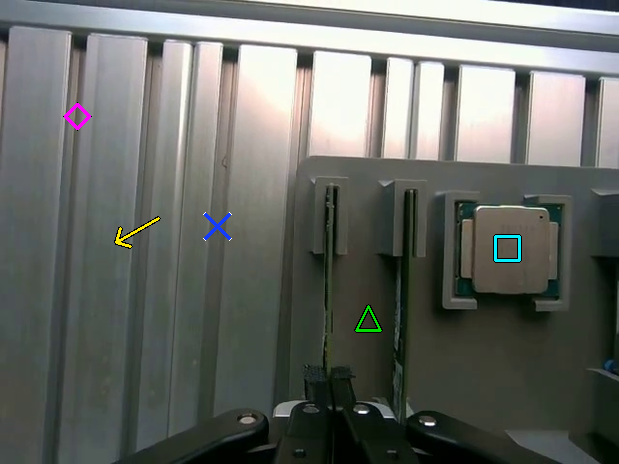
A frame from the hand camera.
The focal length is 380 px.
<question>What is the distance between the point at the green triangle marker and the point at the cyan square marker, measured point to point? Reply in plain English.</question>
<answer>About 3.0 inches.</answer>
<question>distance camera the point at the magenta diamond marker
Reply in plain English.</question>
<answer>The depth is 7.8 inches.</answer>
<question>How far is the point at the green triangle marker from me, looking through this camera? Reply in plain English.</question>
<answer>Maybe 7.7 inches.</answer>
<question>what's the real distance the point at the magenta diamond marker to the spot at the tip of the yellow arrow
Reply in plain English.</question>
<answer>Approximately 2.7 inches.</answer>
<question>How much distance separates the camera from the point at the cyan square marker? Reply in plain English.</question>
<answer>It's about 7.3 inches away.</answer>
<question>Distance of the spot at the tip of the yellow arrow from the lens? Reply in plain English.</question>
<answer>About 7.8 inches.</answer>
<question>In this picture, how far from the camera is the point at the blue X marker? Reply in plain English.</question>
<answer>It's about 7.9 inches away.</answer>
